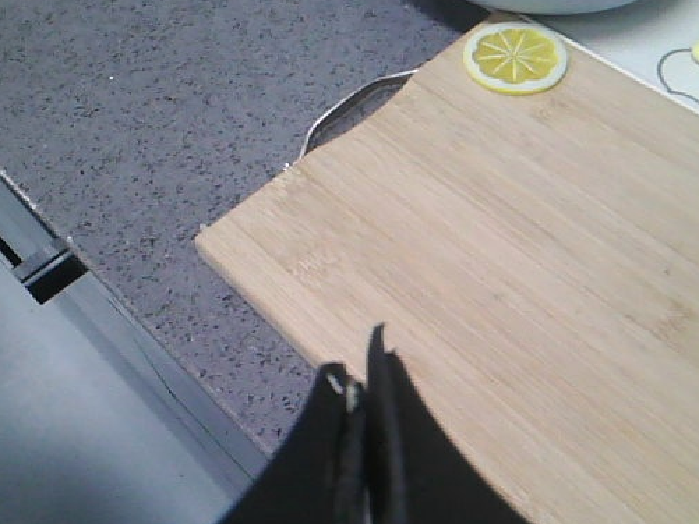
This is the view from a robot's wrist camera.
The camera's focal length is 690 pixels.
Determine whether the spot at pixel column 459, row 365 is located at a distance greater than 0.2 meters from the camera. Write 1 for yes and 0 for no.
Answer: 1
